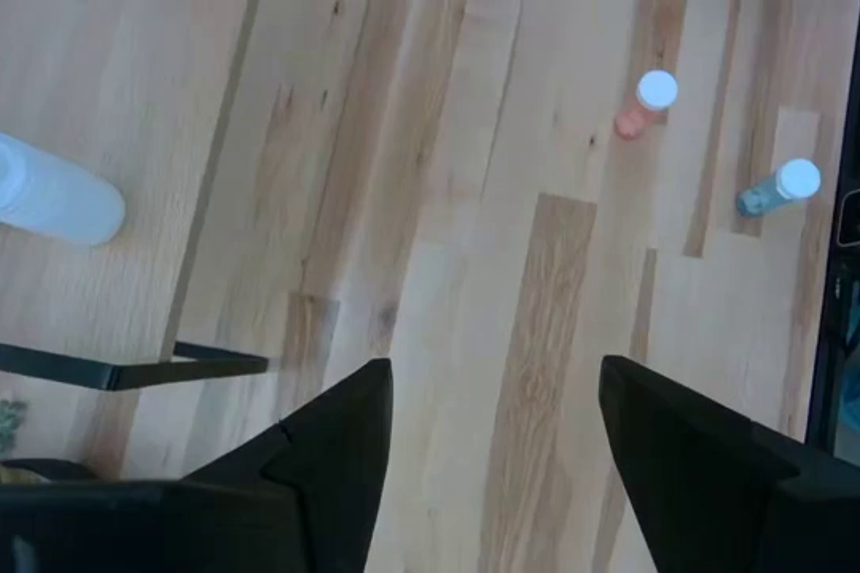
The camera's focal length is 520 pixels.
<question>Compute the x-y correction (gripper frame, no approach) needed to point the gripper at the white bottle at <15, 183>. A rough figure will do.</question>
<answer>Left by 0.17 metres, up by 0.03 metres.</answer>
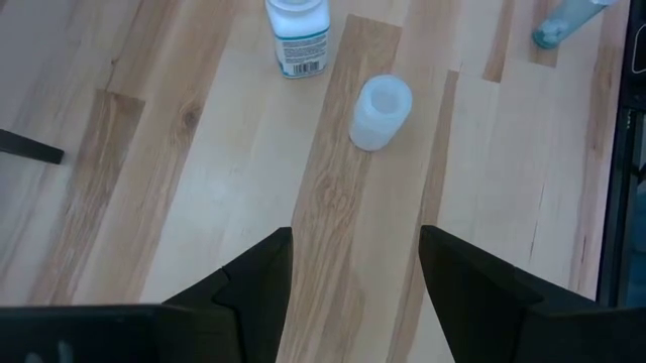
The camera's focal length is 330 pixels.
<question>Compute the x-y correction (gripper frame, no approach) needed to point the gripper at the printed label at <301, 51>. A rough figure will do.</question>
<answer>Left by 0.03 metres, up by 0.06 metres.</answer>
